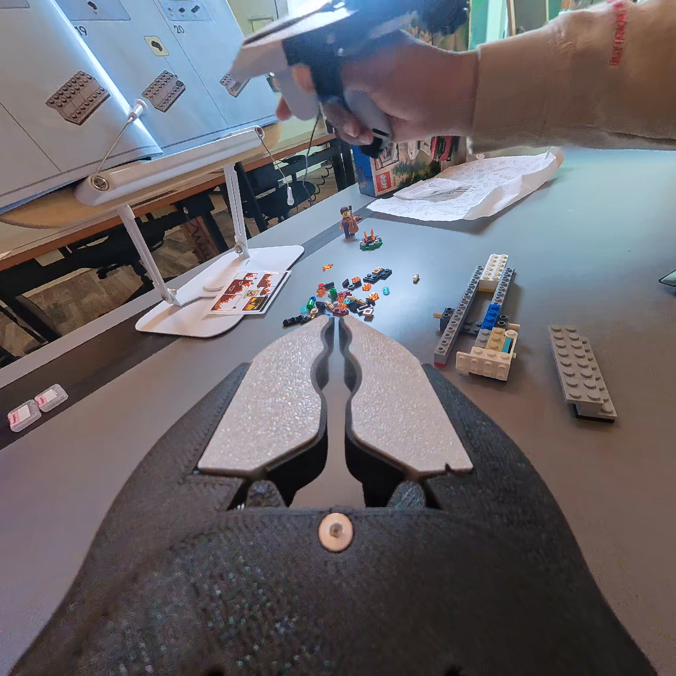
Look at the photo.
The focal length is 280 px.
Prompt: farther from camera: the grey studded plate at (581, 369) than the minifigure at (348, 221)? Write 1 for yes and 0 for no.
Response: 0

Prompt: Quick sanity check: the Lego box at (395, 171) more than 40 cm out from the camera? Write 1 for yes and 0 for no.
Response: 1

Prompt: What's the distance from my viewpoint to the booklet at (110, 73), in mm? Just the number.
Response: 245

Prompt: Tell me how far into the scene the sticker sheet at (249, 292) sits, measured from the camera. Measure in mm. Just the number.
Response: 366

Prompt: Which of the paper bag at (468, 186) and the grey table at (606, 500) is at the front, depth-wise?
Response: grey table

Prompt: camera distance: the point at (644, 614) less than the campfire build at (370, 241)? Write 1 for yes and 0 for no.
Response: 1

